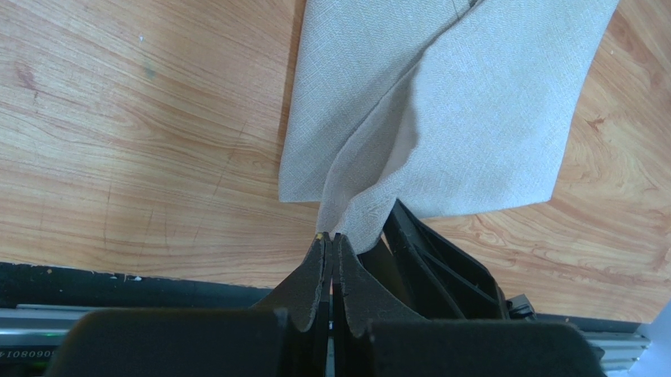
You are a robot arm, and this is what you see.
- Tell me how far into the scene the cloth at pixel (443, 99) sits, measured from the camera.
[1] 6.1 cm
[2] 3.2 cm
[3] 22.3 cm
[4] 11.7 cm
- [3] 22.3 cm
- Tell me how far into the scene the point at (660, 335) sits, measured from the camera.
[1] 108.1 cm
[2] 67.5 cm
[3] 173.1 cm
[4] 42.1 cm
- [2] 67.5 cm
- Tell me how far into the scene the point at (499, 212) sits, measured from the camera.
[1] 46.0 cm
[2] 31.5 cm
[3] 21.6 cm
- [2] 31.5 cm
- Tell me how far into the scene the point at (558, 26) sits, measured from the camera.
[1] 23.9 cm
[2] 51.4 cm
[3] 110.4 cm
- [1] 23.9 cm
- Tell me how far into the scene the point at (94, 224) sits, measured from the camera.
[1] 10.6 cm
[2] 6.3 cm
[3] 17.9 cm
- [3] 17.9 cm
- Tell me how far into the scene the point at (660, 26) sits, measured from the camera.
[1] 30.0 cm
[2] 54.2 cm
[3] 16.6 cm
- [1] 30.0 cm
